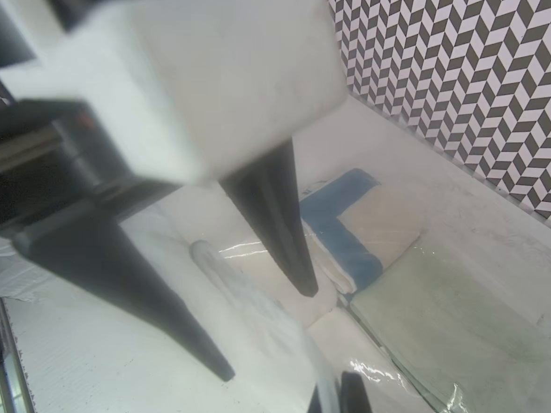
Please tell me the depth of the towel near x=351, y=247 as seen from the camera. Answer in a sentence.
From the look of it, the towel near x=351, y=247 is 473 mm from the camera.
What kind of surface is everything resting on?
a white surface
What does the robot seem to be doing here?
handling folded cloths
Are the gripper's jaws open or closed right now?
open
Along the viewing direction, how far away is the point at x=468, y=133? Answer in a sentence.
From the look of it, the point at x=468, y=133 is 533 mm from the camera.
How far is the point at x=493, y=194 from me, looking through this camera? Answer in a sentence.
The distance from the camera to the point at x=493, y=194 comes out to 502 mm.
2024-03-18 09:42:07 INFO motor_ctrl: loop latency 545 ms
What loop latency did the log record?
545 ms
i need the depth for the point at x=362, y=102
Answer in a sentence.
The estimated depth of the point at x=362, y=102 from the camera is 716 mm.
